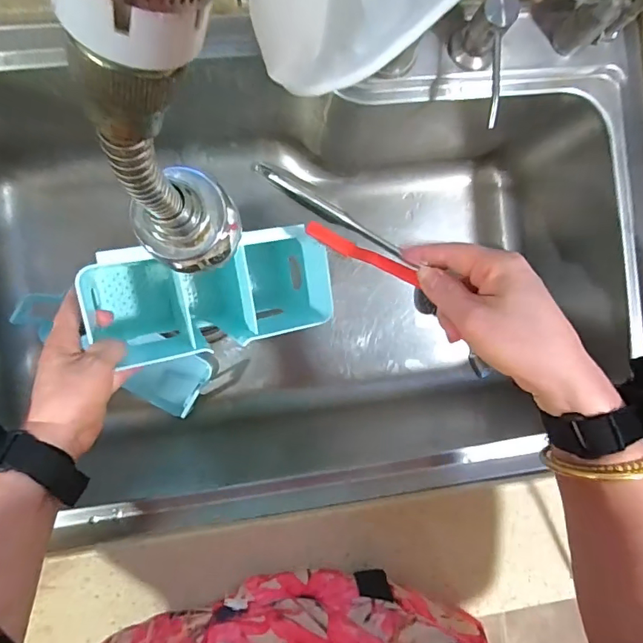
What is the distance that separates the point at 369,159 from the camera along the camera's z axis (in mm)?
551

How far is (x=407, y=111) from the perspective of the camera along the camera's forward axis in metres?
0.451

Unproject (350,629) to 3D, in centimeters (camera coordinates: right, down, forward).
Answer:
(1.4, 14.5, 22.4)

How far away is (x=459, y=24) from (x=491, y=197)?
0.834 feet

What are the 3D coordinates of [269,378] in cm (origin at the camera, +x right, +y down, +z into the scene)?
(-7.0, 7.6, 63.5)

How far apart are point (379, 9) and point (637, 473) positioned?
0.855 feet

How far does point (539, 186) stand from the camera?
593mm

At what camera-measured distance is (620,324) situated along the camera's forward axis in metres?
0.467

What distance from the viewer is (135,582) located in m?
0.389

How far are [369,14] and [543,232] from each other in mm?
525

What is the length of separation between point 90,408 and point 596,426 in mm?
342

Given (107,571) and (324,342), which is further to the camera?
(324,342)

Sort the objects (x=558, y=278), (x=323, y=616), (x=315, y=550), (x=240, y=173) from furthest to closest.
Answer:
(x=240, y=173) → (x=558, y=278) → (x=315, y=550) → (x=323, y=616)

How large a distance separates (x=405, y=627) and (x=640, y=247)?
402mm

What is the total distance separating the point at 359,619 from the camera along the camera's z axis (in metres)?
0.269

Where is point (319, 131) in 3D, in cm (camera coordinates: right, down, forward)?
(-0.2, -21.3, 52.1)

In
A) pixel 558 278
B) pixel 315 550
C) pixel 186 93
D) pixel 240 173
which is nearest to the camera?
pixel 315 550

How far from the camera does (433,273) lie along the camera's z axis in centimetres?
31.6

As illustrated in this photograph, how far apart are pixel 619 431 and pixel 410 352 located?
15.24 inches

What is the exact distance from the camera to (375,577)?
1.196 ft

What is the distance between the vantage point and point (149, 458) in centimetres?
59.6

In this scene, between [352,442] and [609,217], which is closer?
[609,217]

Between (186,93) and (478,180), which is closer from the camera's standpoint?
(186,93)
